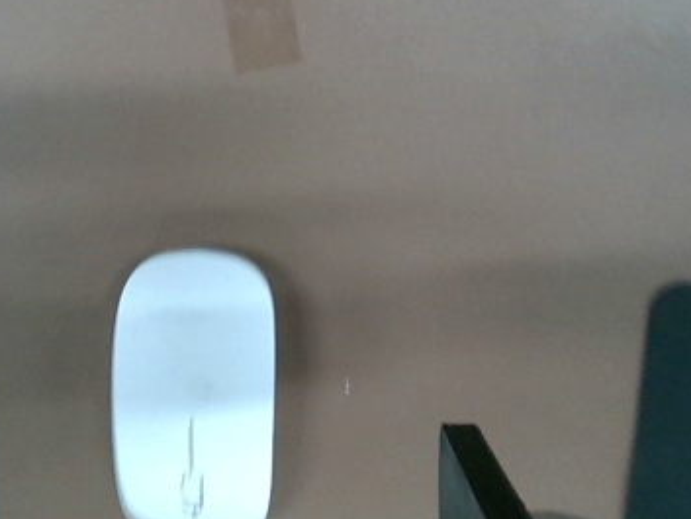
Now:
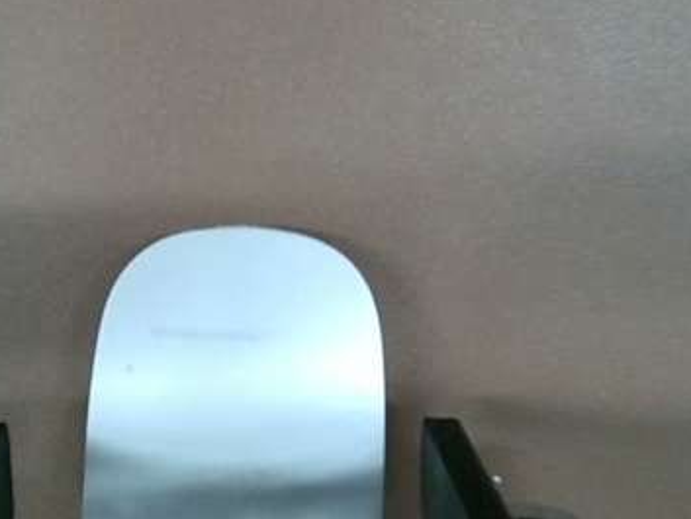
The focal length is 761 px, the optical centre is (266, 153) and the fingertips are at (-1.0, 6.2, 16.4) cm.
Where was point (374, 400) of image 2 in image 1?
[272, 358]
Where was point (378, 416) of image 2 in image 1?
[274, 366]
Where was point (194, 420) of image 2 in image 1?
[172, 364]
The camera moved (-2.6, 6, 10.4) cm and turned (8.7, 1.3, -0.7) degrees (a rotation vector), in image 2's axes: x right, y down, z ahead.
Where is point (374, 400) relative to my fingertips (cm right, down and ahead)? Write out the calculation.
Same point in image 1: (272, 358)
Lens distortion: small
With the camera's turn undone = (272, 358) rotated by (-8.7, -1.3, 0.7) degrees = (251, 488)
Parallax in x = 251 - 374 = -123 px
Pixels from centre = 251 - 266 = -15 px
Depth = (focal length * move right - pixels from centre * move ahead) / parallax = (761 * (-2.6) - (-15) * 10.4) / (-123) = (-1978.6 - (-156)) / (-123) = -1822.6 / (-123) = 14.8 cm
Right of the camera = (x - centre x) * depth / focal length = (374 - 266) * 14.8 / 761 = 2.1 cm
Down from the camera = (y - centre y) * depth / focal length = (400 - 153) * 14.8 / 761 = 4.8 cm
Offset = (right, down, depth) - fingertips = (2.1, 4.8, 14.8) - (-1.0, 6.2, 16.4) = (3.1, -1.4, -1.6) cm
If I closed now, would that point be between the fingertips? maybe
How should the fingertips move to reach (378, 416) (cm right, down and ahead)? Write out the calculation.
Same point in image 1: (274, 366)
Lens distortion: small
With the camera's turn undone = (274, 366) rotated by (-8.7, -1.3, 0.7) degrees = (253, 497)
Parallax in x = 253 - 378 = -125 px
Pixels from centre = 253 - 266 = -13 px
Depth = (focal length * move right - pixels from centre * move ahead) / parallax = (761 * (-2.6) - (-13) * 10.4) / (-125) = (-1978.6 - (-135.2)) / (-125) = -1843.4 / (-125) = 14.7 cm
Right of the camera = (x - centre x) * depth / focal length = (378 - 266) * 14.7 / 761 = 2.2 cm
Down from the camera = (y - centre y) * depth / focal length = (416 - 153) * 14.7 / 761 = 5.1 cm
Offset = (right, down, depth) - fingertips = (2.2, 5.1, 14.7) - (-1.0, 6.2, 16.4) = (3.2, -1.1, -1.7) cm
If I closed now, would that point be between the fingertips? maybe
